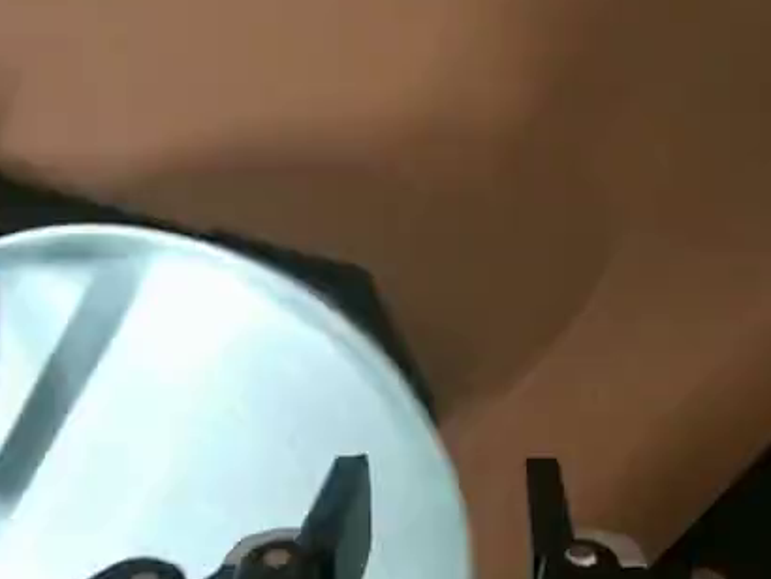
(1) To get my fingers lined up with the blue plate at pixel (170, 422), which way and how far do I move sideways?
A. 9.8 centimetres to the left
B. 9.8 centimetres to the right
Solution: A
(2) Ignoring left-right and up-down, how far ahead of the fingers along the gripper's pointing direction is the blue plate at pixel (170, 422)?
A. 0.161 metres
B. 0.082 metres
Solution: B
